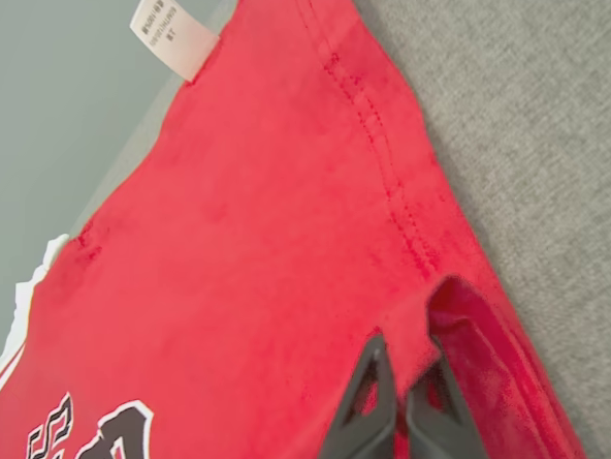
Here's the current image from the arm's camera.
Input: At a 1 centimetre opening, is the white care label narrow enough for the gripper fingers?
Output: No
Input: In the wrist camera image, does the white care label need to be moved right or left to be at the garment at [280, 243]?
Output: right
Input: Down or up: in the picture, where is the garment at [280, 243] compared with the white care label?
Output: down
